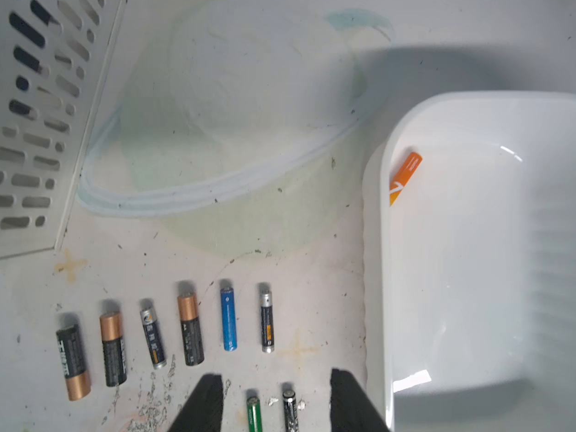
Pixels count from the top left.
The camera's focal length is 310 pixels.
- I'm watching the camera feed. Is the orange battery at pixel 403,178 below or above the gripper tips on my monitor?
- The orange battery at pixel 403,178 appears above the gripper tips in the image.
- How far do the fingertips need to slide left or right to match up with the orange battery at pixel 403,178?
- Estimate: 3.8 inches to the right.
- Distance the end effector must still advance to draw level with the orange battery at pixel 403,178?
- I'd say 6.1 inches.
